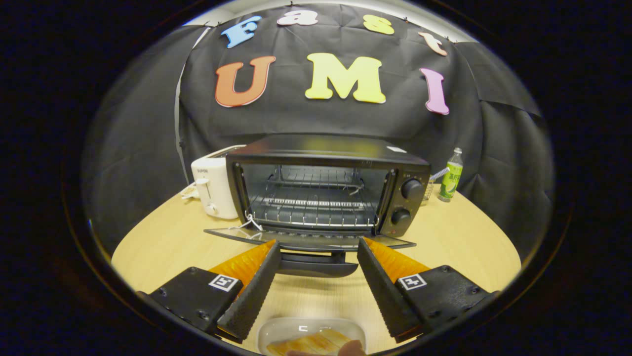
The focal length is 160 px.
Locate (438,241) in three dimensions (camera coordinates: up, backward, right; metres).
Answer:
(-0.155, -0.254, 0.263)

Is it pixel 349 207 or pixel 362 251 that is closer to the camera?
pixel 362 251

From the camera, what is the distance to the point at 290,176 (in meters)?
0.460

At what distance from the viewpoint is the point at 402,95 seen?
0.538 meters

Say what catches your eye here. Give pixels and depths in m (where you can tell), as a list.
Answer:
- green bottle [452,175]: 0.373 m
- small white dish [276,329]
- wooden table [459,237]
- white toaster [215,185]: 0.276 m
- toaster oven [328,188]: 0.431 m
- dark door handle [316,264]

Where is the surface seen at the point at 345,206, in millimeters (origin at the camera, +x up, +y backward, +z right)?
(-65, -342, 56)

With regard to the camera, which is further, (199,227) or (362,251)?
(199,227)

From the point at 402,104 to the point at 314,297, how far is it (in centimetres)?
78.5

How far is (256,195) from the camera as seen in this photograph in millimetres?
302

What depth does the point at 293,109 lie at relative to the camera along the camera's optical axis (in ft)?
1.860

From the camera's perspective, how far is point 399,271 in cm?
7.9

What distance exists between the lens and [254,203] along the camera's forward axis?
0.292m

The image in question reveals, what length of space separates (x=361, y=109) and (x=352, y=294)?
670 millimetres

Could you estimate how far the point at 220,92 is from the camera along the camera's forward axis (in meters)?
0.510

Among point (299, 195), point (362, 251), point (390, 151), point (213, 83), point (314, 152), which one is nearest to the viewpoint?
point (362, 251)

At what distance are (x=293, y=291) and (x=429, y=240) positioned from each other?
29.6 centimetres

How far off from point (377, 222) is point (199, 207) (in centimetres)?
46.3

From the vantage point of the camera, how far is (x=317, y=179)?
18.15 inches
